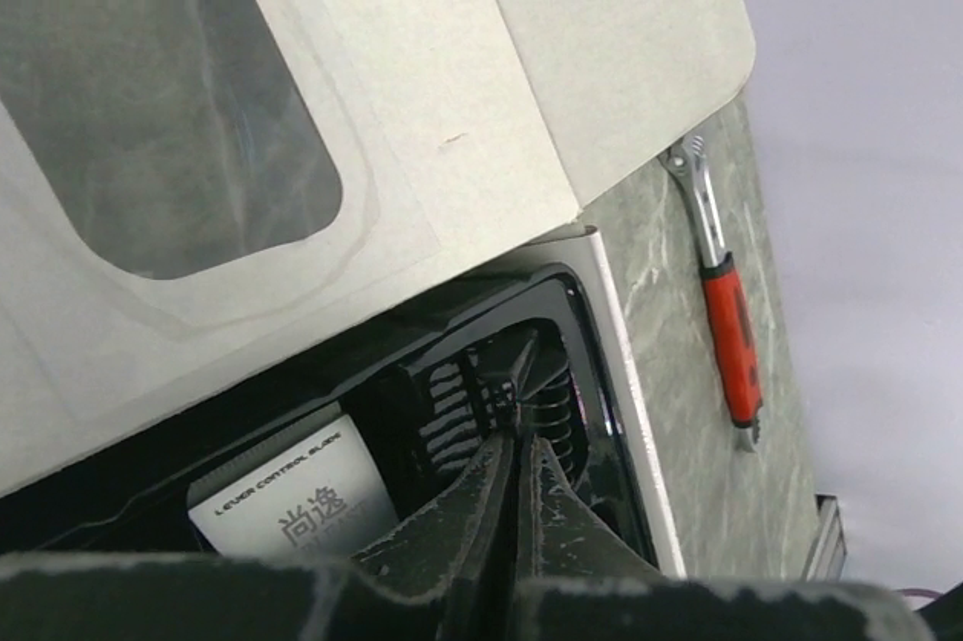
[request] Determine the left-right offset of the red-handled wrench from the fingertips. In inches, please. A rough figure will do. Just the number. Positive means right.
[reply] 5
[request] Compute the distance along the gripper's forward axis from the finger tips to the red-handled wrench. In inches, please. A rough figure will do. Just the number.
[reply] 7
